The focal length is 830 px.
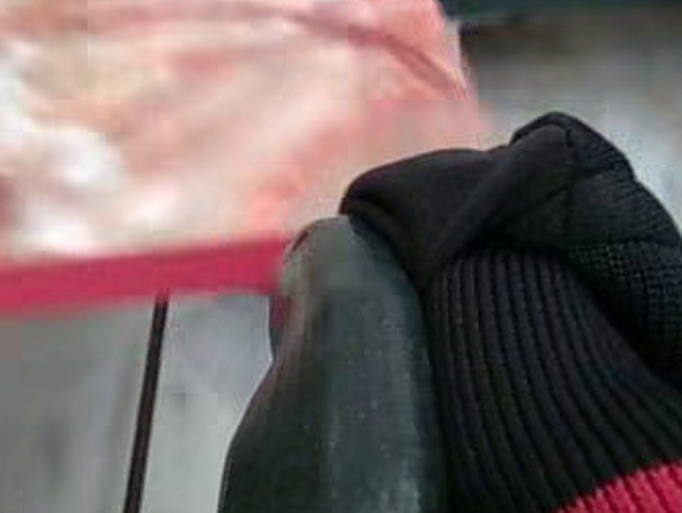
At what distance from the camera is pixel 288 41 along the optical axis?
0.958 feet

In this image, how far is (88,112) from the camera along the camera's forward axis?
26.5cm

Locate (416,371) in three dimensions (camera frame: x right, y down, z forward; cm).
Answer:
(0.6, 1.0, 6.9)

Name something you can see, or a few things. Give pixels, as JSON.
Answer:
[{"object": "garment", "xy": [636, 379]}]

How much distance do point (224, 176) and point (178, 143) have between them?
0.03 m

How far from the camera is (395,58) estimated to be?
10.90 inches

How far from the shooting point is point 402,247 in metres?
0.08

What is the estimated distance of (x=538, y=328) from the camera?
2.63 inches

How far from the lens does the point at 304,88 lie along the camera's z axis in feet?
0.88

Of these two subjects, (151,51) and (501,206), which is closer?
(501,206)

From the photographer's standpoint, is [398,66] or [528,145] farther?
[398,66]

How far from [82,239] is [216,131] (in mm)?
57

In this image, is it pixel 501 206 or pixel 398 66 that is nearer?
pixel 501 206

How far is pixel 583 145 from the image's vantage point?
3.07 inches

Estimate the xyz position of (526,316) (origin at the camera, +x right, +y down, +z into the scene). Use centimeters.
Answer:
(1.5, 0.5, 6.8)

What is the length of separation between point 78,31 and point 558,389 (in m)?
0.29

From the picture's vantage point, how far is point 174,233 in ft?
0.72
